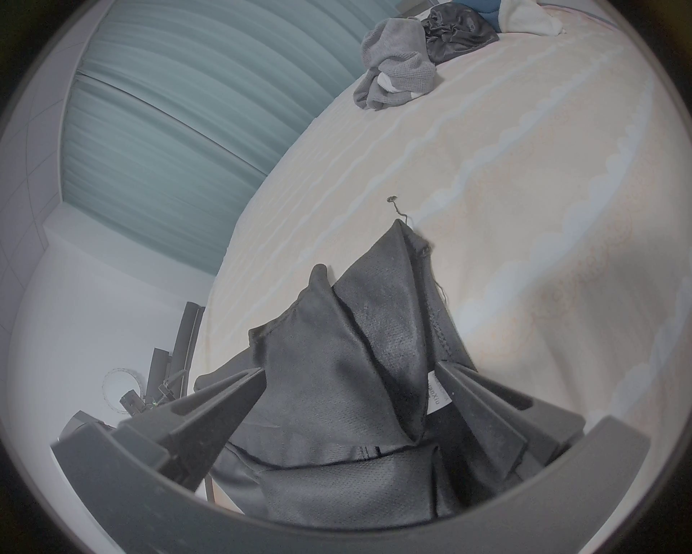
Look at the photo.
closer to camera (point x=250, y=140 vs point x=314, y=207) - point x=314, y=207
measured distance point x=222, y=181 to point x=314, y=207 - 164 centimeters
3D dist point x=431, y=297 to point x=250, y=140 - 162 centimeters
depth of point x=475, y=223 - 9 centimeters
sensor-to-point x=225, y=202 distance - 149 centimeters
